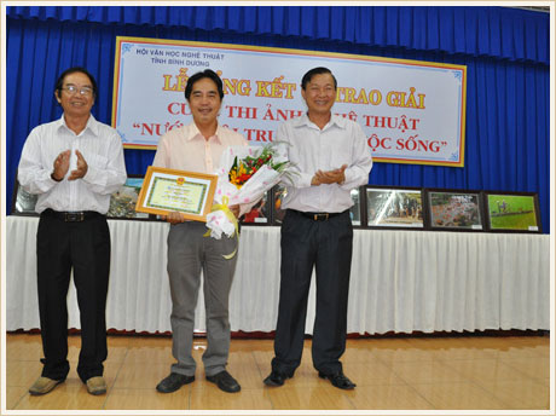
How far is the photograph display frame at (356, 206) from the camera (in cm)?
367.4
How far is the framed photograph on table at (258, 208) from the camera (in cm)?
350.8
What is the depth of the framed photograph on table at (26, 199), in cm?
336.3
